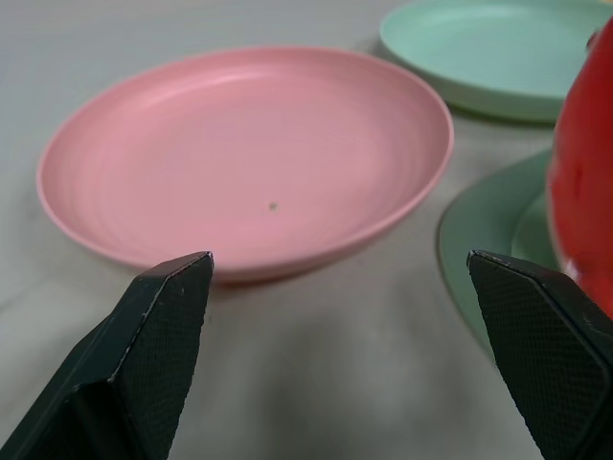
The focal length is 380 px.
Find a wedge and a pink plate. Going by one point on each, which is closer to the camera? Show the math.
Wedge: at (584, 172), depth ≈ 11.4 cm
Pink plate: at (239, 163), depth ≈ 20.3 cm
Compare the depths: 11.4 < 20.3
Closer to the camera: wedge
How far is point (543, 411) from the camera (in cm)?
7.0
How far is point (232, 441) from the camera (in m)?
0.109
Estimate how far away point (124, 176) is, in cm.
19.6
